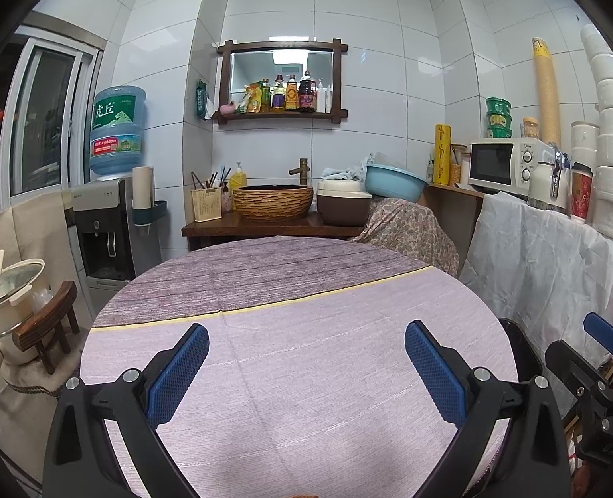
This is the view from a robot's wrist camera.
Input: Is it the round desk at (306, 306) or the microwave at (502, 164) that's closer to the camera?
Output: round desk
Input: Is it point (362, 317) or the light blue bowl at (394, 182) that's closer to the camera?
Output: point (362, 317)
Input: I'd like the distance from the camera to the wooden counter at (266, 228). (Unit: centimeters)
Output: 99.8
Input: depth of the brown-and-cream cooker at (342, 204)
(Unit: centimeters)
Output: 96.0
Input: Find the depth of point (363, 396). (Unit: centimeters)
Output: 23.6
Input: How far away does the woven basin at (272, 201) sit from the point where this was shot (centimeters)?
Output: 100.2
